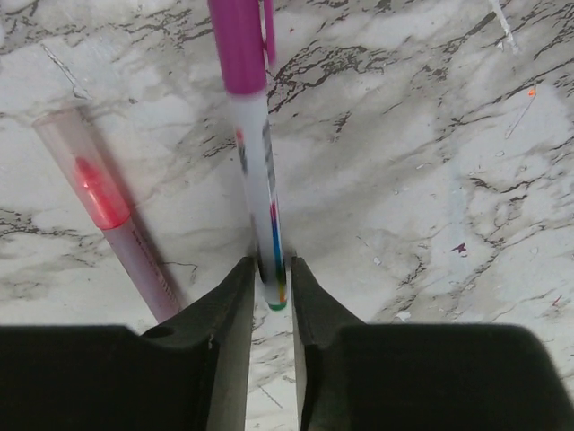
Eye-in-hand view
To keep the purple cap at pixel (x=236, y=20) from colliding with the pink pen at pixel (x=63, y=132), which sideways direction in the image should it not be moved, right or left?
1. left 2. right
1
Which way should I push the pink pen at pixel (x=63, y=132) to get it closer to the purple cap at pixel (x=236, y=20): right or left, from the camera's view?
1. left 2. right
2
